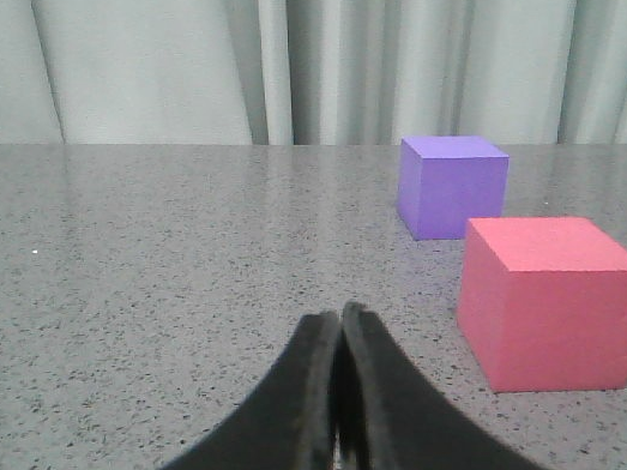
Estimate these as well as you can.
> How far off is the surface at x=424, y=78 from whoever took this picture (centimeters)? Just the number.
64.4
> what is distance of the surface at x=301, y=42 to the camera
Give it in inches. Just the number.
25.2
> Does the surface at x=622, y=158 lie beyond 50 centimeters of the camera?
Yes
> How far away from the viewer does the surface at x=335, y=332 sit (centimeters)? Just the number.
10.6
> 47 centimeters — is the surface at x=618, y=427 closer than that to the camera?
Yes
